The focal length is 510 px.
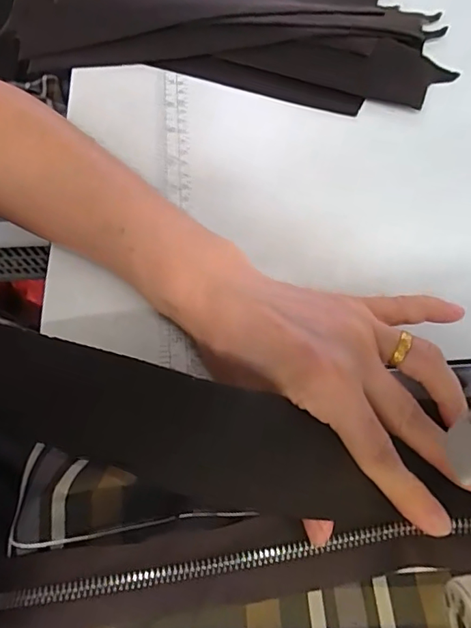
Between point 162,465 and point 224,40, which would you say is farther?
point 224,40

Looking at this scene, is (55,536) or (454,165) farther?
(454,165)

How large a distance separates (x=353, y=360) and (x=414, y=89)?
0.752ft

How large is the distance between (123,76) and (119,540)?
0.317 metres

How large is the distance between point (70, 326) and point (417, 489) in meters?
0.189

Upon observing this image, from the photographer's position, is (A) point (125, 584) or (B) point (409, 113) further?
(B) point (409, 113)

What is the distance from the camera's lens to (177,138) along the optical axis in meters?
0.338

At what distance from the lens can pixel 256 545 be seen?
0.735ft

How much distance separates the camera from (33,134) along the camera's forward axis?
10.79 inches

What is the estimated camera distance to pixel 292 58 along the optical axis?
354 millimetres

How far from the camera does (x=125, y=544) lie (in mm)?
222

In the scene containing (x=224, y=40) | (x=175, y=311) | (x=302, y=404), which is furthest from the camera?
(x=224, y=40)

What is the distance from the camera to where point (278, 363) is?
21.9 centimetres

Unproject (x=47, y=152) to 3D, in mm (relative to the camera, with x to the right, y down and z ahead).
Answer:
(-104, -89, 270)

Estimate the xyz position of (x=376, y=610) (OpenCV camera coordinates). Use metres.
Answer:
(0.057, 0.120, 0.217)

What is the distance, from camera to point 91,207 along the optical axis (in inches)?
10.17

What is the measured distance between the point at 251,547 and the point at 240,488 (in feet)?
0.080

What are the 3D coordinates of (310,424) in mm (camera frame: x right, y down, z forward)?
(32, 46, 221)

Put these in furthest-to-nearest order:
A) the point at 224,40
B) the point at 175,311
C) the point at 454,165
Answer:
the point at 224,40, the point at 454,165, the point at 175,311

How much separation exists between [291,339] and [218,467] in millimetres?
64

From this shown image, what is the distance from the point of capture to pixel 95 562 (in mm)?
219

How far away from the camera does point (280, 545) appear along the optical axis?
0.740 feet

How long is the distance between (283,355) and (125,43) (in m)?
0.290
